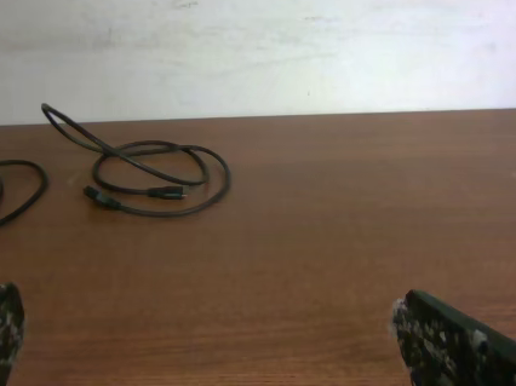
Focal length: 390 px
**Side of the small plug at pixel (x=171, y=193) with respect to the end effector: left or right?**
left

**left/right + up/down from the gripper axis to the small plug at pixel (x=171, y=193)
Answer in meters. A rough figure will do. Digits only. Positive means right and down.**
(-0.05, 0.15)

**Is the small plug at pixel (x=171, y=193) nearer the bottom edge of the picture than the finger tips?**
no

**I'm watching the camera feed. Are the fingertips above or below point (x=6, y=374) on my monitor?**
above

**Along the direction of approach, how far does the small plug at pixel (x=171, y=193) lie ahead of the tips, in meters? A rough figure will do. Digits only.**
0.31

